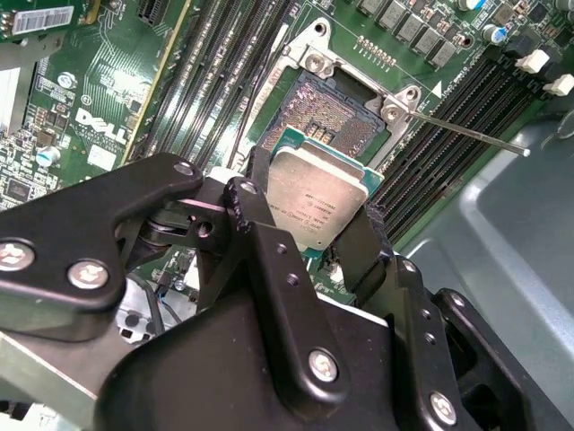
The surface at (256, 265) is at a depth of 8.0 cm.
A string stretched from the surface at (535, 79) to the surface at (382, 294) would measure 13.0 cm.
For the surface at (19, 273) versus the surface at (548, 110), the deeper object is the surface at (548, 110).
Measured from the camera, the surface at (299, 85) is 17.2 cm away.
